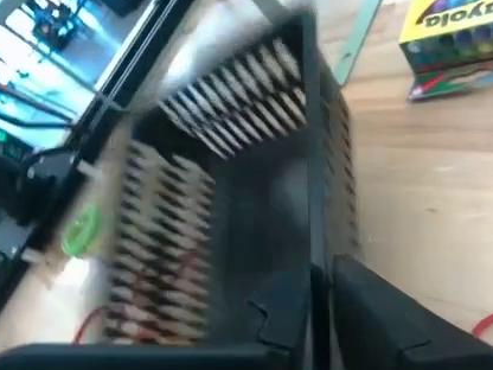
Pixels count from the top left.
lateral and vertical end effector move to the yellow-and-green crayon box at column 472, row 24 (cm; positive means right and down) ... [7.4, -7.1]
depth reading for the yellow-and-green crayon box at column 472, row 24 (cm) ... 17.5
